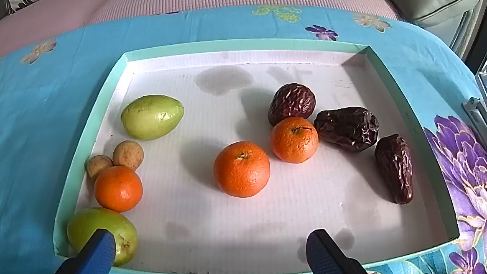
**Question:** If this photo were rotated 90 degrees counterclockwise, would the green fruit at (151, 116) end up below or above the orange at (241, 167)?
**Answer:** Below

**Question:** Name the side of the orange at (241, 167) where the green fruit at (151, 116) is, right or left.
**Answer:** Left

